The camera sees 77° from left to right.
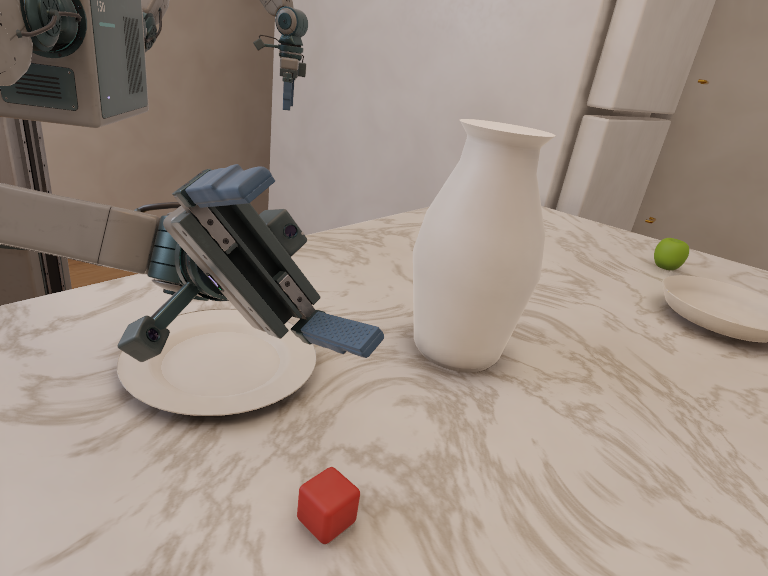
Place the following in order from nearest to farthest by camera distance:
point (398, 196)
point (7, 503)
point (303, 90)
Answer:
point (7, 503) → point (398, 196) → point (303, 90)

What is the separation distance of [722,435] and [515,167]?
48.6 cm

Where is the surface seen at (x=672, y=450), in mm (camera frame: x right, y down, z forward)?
(385, 217, 646)

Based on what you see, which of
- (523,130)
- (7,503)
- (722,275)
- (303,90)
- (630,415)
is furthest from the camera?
(303,90)

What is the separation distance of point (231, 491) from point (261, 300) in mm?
255

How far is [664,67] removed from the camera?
208.7 cm

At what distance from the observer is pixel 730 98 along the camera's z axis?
262.0 cm

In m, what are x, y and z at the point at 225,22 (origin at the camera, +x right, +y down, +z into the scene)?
(-1.124, -1.882, 3.431)

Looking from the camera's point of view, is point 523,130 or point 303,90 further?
point 303,90

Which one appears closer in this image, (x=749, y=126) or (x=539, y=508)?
(x=539, y=508)

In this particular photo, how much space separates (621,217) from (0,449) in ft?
8.759

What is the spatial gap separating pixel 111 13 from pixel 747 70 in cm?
299.2

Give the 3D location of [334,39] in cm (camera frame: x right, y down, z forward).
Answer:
(-23.9, -120.1, 233.9)

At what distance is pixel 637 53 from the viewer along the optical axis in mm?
1710

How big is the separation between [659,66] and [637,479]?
2018 millimetres

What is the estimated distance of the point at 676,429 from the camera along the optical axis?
0.690 metres

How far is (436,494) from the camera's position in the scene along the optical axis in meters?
0.526

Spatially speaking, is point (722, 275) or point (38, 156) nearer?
point (38, 156)

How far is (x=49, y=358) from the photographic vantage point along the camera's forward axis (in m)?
0.645

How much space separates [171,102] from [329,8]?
1586mm

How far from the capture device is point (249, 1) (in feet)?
11.524

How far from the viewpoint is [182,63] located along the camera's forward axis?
10.834 feet

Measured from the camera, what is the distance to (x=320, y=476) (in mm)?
469
